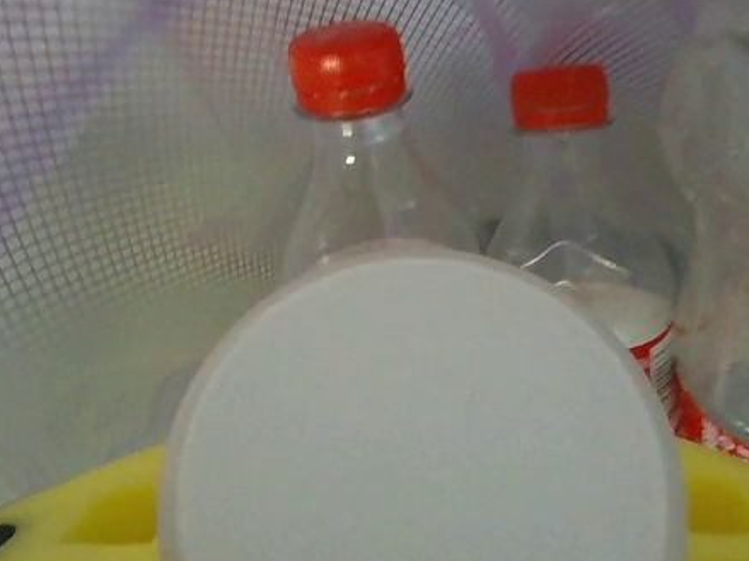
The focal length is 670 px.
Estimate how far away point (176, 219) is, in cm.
18.0
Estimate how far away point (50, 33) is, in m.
0.127
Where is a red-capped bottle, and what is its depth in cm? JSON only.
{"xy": [372, 191], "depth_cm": 18.7}
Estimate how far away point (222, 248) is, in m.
0.200
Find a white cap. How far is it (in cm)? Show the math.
Location: (418, 423)
Edge pixels: (176, 420), (664, 420)
Size in the image = 664 − 176 = 488 px
True size ≈ 4.0 cm
Distance = focal length × true size ÷ size in the image = 670 × 4.0 ÷ 488 = 5.5 cm
